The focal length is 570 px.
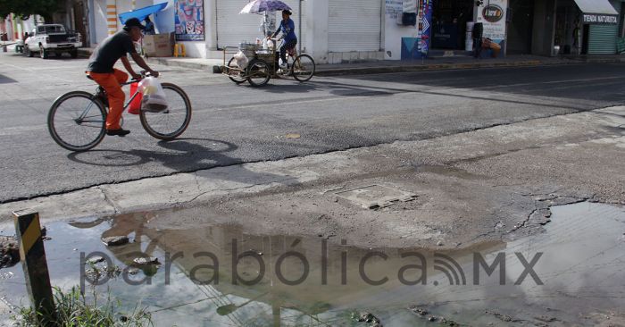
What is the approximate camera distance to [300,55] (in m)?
15.6

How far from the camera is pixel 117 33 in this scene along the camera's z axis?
719 cm

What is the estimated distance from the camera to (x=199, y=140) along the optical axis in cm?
796

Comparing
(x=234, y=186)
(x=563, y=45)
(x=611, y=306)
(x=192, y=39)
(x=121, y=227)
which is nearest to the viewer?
(x=611, y=306)

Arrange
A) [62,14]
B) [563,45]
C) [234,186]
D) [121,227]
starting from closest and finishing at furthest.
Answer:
[121,227] < [234,186] < [563,45] < [62,14]

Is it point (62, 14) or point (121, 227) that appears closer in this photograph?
point (121, 227)

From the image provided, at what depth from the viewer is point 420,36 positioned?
24797 mm

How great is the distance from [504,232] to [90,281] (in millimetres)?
3343

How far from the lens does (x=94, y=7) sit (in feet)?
112

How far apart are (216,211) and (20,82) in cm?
1239

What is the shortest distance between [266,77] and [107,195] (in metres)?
9.23

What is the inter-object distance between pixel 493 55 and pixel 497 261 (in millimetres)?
25205

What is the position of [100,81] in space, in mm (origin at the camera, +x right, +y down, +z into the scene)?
(-2639, -1017, 7156)

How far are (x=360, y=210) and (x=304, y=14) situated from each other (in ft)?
56.4

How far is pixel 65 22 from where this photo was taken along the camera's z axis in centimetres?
3809

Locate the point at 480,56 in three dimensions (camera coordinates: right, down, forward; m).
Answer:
(7.94, -5.03, 27.12)

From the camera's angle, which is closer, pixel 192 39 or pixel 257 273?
pixel 257 273

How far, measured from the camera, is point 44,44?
27984 mm

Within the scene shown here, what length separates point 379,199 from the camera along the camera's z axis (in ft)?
18.9

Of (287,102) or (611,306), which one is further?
(287,102)

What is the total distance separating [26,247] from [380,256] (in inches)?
98.1

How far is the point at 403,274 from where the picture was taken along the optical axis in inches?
164

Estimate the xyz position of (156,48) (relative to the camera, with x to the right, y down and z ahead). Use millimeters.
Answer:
(-6665, -4908, 24594)
